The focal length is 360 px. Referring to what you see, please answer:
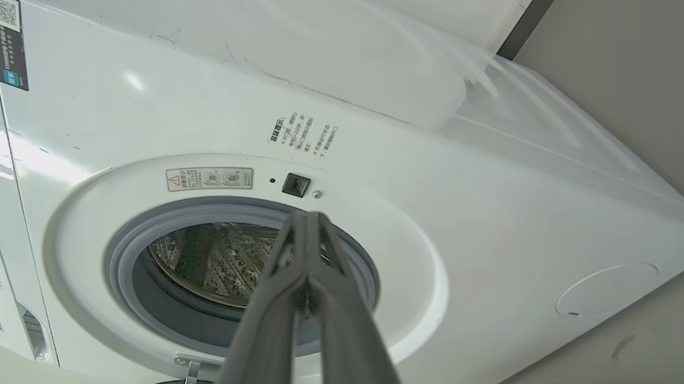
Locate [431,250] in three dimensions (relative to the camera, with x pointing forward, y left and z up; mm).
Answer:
(377, -91, -60)

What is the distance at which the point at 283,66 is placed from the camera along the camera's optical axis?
26.7 centimetres

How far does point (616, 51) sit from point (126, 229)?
2.541ft

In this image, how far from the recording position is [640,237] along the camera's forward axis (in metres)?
0.383

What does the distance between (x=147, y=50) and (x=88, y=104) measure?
68mm

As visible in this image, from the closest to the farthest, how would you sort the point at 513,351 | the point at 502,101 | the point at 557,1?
the point at 502,101 < the point at 513,351 < the point at 557,1

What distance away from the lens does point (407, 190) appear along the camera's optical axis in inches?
12.50

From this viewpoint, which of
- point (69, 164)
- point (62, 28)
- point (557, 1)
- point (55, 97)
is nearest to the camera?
point (62, 28)

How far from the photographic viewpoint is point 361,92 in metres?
0.289

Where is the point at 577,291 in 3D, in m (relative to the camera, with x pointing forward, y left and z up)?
(0.437, -0.273, -0.116)

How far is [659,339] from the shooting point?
45.3cm

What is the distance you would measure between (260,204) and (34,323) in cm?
39.5

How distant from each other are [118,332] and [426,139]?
51.2 centimetres

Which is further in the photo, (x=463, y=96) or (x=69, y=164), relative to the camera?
(x=463, y=96)

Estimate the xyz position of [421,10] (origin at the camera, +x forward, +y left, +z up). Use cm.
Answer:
(78.3, -16.5, 38.6)

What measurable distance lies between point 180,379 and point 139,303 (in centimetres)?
19.5

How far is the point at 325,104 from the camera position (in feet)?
0.856

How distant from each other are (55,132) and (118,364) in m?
0.433

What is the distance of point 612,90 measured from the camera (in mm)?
611

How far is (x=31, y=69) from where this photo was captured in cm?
22.6

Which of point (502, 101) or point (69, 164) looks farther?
point (502, 101)

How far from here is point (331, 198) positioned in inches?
13.50
